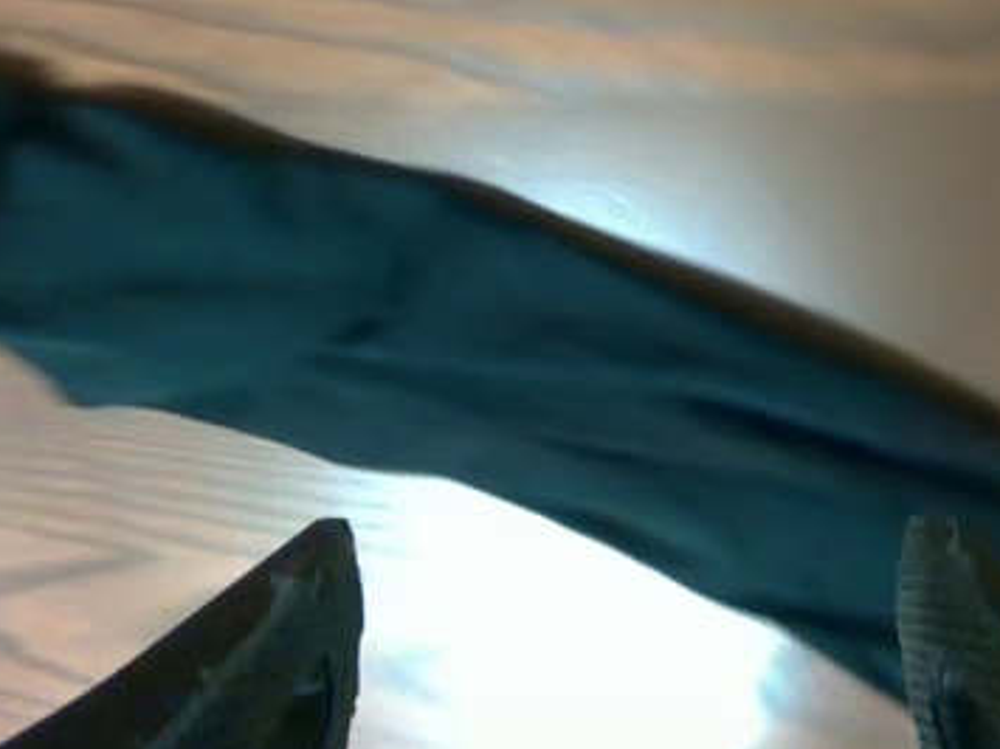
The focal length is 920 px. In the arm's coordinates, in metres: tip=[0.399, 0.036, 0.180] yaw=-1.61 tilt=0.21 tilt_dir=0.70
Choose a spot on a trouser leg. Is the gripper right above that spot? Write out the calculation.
Trouser leg: at (573, 398)
Going straight down, the gripper lands at: (716, 197)
Error right in the picture ≈ -0.045 m
Error up in the picture ≈ -0.070 m
Picture right, in the arm's axes = (cos(yaw), sin(yaw)) = (cos(-1.61), sin(-1.61)) = (-0.039, -0.999)
Picture up, in the arm's axes = (-sin(yaw), cos(yaw)) = (0.999, -0.039)
Move = error right * picture right + error up * picture up = -0.045 * (-0.039, -0.999) + (-0.070) * (0.999, -0.039) = (-0.068, 0.048) m
Goal = tip + move = (0.399, 0.036) + (-0.068, 0.048) = (0.331, 0.084) m
Distance to move = sqrt((-0.068)^2 + 0.048^2) = 0.083 m
Lined up (within 0.02 m)? 0.083 >= 0.02, so no
